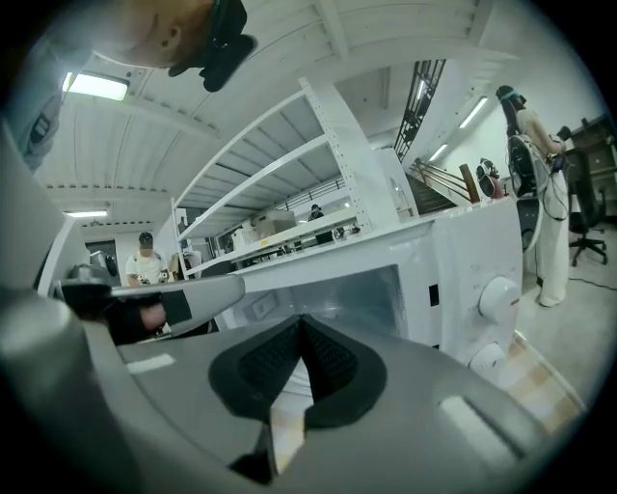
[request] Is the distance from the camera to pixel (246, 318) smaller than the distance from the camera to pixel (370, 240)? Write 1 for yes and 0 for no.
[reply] 0
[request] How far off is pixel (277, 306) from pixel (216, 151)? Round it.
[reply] Best guess: 249 centimeters.
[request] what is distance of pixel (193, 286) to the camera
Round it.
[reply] Somewhere near 8 centimeters.
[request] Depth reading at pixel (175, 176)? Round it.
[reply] I'd say 206 centimeters.
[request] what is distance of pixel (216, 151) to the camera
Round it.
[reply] 182 centimeters, roughly.
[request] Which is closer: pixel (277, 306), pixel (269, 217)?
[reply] Pixel (277, 306), I think.
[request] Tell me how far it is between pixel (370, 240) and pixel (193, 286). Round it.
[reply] I get 15 centimeters.
